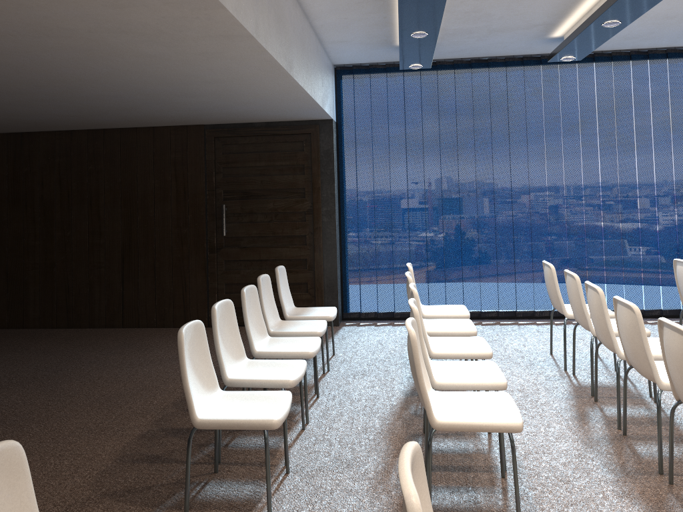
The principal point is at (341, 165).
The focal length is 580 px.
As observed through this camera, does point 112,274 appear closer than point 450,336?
No

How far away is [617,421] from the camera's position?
3767 mm

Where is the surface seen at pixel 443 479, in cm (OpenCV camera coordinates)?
(56, 171, 318)

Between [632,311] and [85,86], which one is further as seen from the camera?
[85,86]

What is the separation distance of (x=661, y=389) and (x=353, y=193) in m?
4.37

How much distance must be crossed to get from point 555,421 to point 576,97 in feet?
13.7

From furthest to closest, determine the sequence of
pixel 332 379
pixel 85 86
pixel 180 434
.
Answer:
pixel 332 379 → pixel 85 86 → pixel 180 434

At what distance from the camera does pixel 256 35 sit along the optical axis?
3.33 m

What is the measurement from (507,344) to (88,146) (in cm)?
542

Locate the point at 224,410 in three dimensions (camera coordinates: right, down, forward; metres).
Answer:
(-0.61, 1.28, 3.06)

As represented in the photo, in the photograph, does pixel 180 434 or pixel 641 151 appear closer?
pixel 180 434

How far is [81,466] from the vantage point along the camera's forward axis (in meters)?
3.46

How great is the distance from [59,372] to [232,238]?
93.4 inches

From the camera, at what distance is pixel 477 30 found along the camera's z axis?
19.2 feet

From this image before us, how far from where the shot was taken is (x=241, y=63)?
3.93 metres

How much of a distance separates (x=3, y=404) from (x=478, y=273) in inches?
195

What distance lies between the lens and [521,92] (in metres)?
7.02

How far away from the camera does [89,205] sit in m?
7.26

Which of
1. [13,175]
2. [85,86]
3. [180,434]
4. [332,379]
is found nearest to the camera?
[180,434]

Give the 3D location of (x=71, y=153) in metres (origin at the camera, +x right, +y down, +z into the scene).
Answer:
(-3.38, -0.15, 7.31)

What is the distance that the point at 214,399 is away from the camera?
10.4 ft

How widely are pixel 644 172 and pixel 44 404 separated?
652 centimetres

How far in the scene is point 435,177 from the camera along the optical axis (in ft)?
23.2
